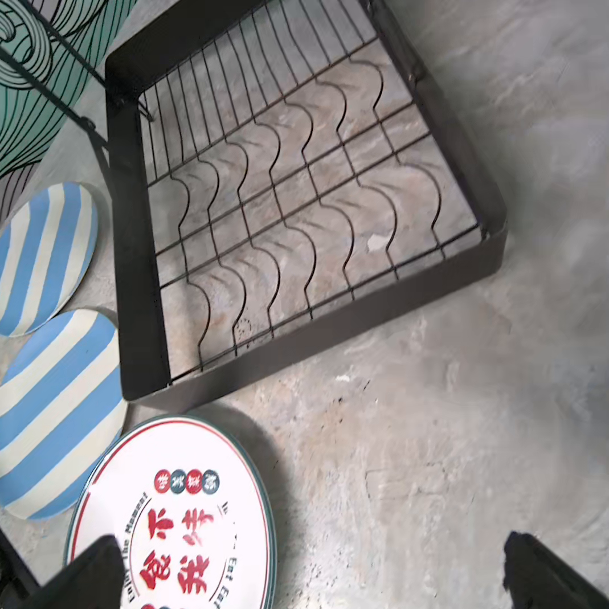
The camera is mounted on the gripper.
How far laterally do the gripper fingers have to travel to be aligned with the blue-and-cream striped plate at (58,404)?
10.5 in left.

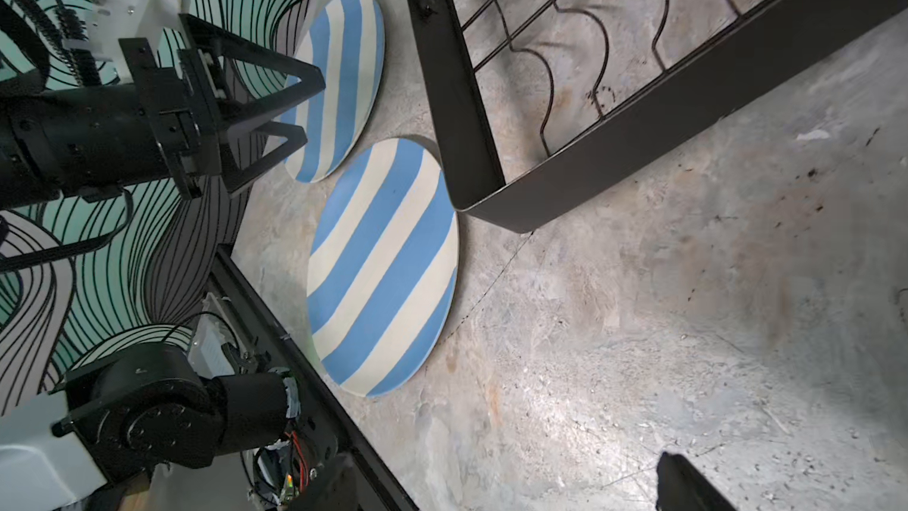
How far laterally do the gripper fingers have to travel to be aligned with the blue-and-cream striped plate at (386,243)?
3.8 in left.

